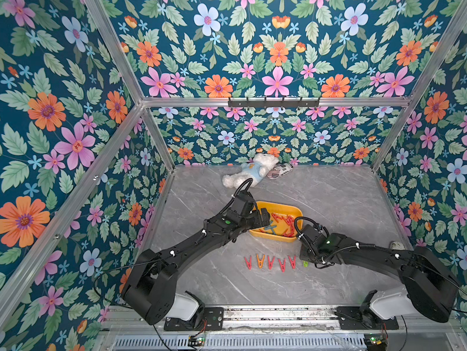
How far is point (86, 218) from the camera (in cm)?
69.5
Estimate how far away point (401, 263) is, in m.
0.467
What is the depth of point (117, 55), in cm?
79.2
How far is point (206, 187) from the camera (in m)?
1.136
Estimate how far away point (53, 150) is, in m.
0.583
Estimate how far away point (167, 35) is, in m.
0.763
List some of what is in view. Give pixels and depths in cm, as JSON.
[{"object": "orange clothespin", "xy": [260, 261], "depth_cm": 87.4}, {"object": "black hook rail", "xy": [265, 103], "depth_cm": 93.9}, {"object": "small printed pouch", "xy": [279, 170], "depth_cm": 116.2}, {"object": "aluminium front rail", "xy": [236, 319], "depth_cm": 76.4}]
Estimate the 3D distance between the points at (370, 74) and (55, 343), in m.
1.374
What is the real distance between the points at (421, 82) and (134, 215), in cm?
133.8
